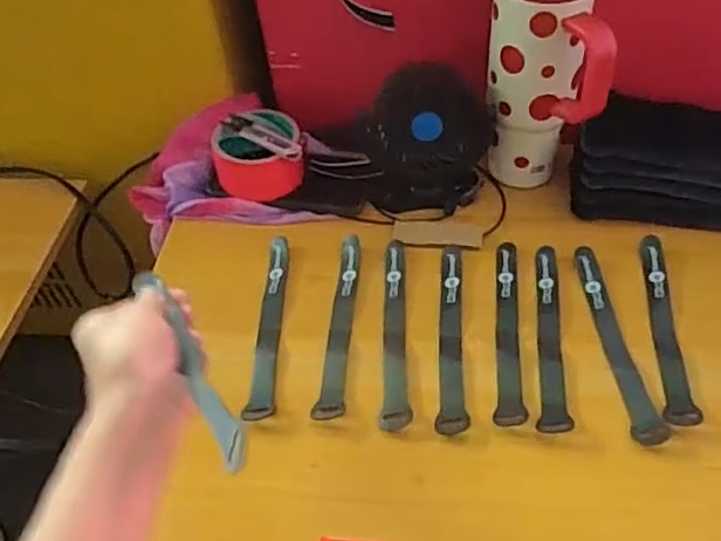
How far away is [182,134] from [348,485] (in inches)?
16.83

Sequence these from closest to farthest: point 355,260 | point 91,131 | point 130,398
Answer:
1. point 130,398
2. point 355,260
3. point 91,131

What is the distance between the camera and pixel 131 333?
1.323 feet

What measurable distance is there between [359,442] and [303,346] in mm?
104

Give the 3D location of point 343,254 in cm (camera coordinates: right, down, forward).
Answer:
(-1.6, -1.5, 64.4)

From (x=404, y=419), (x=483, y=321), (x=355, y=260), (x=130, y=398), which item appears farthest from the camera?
(x=355, y=260)

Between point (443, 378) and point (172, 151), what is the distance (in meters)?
0.391

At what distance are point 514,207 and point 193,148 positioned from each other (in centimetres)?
34.5

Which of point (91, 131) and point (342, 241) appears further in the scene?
point (91, 131)

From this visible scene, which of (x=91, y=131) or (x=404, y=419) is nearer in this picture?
(x=404, y=419)

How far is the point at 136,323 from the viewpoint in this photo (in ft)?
1.348

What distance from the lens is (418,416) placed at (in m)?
0.520

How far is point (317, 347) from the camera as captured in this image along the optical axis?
22.77 inches

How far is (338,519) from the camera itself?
498mm

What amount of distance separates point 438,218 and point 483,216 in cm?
4.6

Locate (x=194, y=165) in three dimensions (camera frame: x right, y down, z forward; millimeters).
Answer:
(-174, -111, 720)

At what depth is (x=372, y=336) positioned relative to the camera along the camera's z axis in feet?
1.904

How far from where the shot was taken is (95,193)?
86.9 centimetres

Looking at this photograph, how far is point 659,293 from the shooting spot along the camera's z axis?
1.909 ft

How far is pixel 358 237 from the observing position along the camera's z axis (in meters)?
0.657

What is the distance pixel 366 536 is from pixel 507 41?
16.74 inches

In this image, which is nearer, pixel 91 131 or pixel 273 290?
pixel 273 290

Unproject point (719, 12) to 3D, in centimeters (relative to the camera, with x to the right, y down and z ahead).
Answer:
(33.2, -23.9, 60.4)
